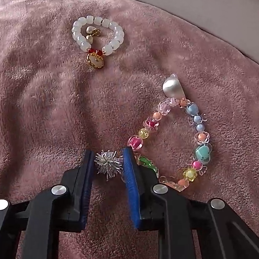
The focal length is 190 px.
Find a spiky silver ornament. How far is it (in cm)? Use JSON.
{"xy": [107, 163], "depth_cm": 12.3}
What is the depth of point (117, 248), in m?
0.093
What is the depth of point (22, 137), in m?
0.131
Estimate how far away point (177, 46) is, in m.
0.191
